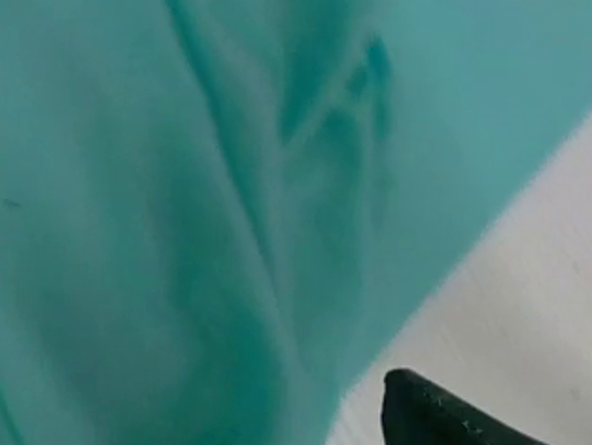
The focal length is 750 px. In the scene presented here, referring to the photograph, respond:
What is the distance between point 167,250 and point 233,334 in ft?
0.113

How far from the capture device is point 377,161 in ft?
0.880

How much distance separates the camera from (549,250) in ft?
0.959

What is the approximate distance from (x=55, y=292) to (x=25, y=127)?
0.050 metres

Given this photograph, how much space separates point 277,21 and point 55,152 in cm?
8.6

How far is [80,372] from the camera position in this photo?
222 mm

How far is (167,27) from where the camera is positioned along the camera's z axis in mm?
235

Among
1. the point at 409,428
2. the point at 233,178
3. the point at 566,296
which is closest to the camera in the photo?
the point at 409,428

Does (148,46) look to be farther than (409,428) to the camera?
Yes

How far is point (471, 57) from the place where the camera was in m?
0.287

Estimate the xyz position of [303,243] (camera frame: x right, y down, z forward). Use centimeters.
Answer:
(0.2, 0.7, 25.6)

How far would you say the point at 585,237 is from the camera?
0.979ft

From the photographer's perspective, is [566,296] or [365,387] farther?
[566,296]

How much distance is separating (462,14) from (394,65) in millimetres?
35

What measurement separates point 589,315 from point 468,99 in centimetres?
9.3

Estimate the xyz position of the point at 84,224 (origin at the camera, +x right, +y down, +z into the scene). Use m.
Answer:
(-0.065, 0.000, 0.224)

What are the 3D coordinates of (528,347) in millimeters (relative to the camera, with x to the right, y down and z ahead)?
(85, 46, 285)

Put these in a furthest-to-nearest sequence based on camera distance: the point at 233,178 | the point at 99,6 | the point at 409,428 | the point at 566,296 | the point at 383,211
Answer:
1. the point at 566,296
2. the point at 383,211
3. the point at 233,178
4. the point at 99,6
5. the point at 409,428

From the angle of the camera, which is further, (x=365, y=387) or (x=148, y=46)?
(x=365, y=387)

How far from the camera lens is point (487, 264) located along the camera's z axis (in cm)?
28.2

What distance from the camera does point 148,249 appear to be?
0.765 feet

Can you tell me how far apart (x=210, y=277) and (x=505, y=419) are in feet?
0.405

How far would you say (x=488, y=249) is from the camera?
28.3 centimetres
